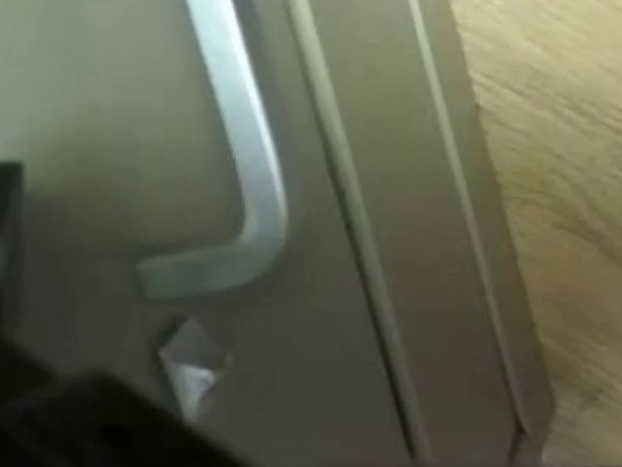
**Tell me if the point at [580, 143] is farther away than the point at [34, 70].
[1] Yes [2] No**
1

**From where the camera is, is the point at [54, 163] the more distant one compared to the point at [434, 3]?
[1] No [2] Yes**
1

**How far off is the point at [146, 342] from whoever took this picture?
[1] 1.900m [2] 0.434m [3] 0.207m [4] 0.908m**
3

